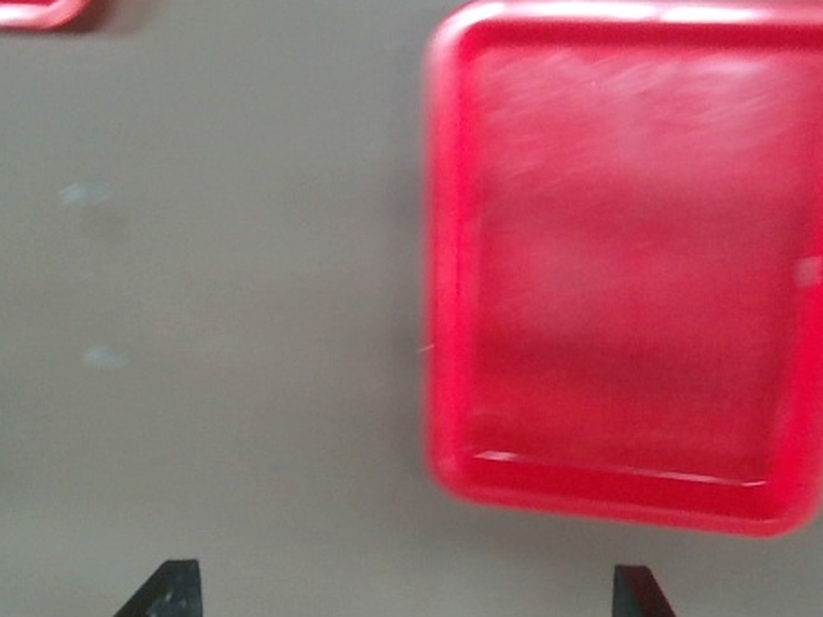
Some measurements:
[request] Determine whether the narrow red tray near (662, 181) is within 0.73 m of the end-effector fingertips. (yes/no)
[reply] yes
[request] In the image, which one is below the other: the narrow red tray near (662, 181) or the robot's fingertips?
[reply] the robot's fingertips
